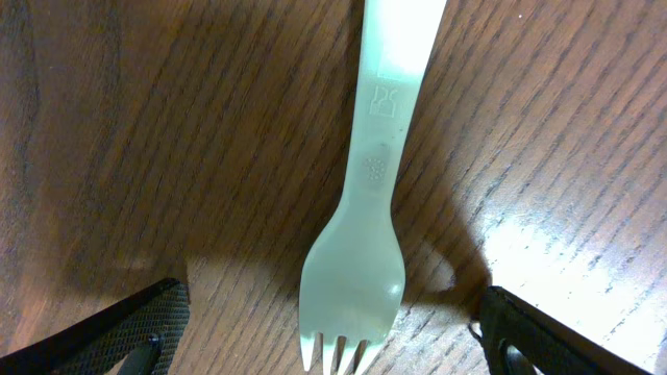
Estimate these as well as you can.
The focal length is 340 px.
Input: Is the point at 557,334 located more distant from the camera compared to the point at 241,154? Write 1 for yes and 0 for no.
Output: 0
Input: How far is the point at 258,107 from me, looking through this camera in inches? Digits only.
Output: 3
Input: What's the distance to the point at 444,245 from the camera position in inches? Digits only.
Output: 4
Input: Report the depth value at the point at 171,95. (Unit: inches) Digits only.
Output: 3
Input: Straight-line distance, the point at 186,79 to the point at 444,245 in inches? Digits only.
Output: 3
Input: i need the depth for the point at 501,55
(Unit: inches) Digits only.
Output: 3
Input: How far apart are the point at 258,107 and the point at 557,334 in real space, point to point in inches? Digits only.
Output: 3
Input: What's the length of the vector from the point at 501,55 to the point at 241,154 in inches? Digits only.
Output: 3
